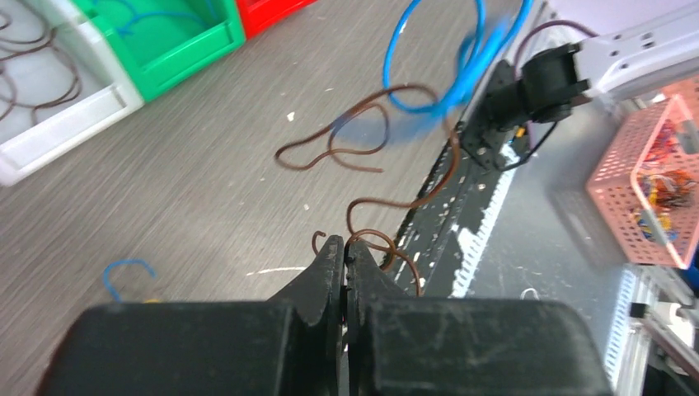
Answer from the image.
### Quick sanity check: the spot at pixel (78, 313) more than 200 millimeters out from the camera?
Yes.

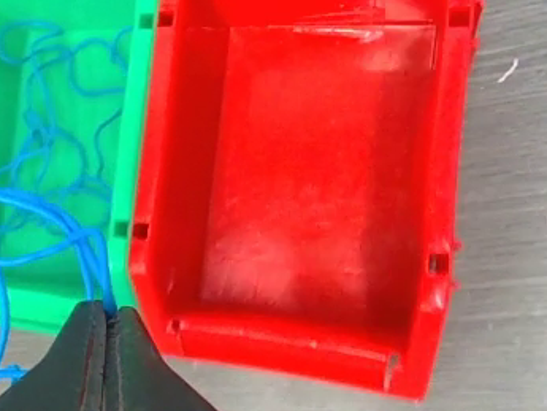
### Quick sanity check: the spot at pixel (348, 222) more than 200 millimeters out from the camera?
Yes.

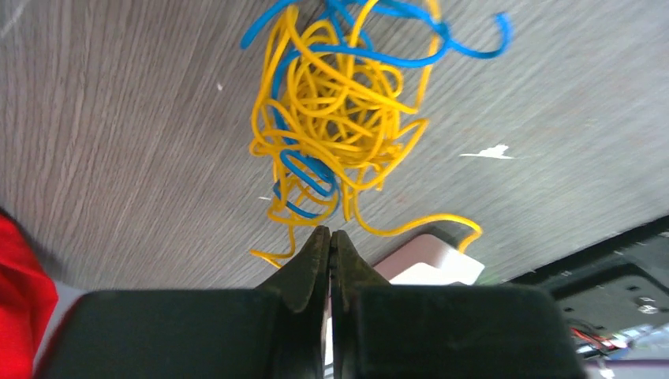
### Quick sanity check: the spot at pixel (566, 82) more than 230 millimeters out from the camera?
No.

